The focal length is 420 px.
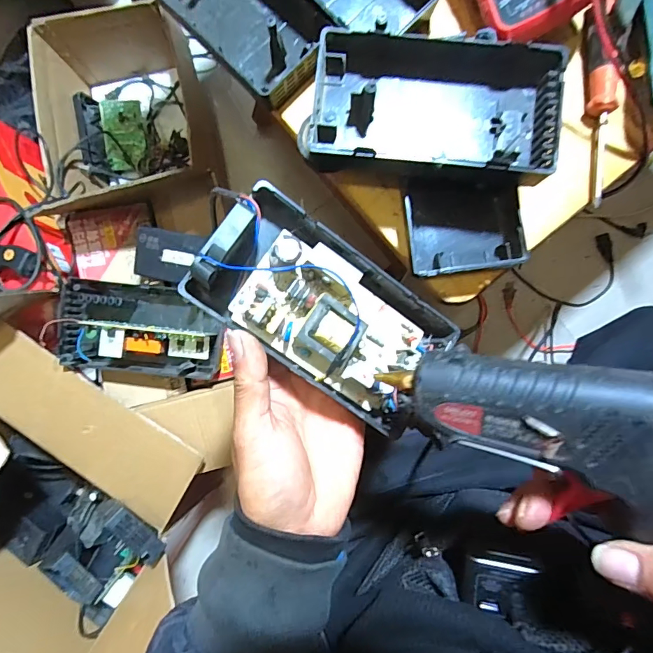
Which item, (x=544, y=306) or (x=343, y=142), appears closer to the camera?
(x=343, y=142)

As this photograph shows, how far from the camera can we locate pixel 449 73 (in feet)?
1.053

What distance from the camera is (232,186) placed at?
0.930 metres

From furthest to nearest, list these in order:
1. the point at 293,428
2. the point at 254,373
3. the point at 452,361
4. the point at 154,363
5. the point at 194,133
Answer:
the point at 194,133 → the point at 154,363 → the point at 293,428 → the point at 254,373 → the point at 452,361

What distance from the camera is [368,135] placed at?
31.9cm

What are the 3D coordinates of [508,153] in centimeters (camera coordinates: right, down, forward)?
(13.1, -12.4, 30.5)

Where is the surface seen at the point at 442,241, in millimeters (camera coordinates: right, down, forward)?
(94, -68, 342)

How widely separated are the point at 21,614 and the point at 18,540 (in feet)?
0.424

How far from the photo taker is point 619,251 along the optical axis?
2.785 feet

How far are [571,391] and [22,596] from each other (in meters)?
0.919

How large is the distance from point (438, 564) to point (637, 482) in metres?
0.187

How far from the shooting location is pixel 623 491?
19.7 centimetres

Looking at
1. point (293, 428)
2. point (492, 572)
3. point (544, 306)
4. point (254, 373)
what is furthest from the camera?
point (544, 306)

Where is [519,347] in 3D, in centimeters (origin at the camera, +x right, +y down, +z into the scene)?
(39.7, 4.2, 87.2)

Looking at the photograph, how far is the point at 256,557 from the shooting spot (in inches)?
9.81

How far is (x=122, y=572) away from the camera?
26.29 inches

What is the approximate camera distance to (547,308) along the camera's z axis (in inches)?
33.85

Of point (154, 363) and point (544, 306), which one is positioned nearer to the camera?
point (154, 363)

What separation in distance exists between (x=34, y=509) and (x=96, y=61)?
891 mm

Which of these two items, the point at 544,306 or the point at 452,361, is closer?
the point at 452,361

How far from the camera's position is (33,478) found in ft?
2.627

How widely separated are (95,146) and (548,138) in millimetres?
872

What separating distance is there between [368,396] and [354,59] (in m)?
0.247
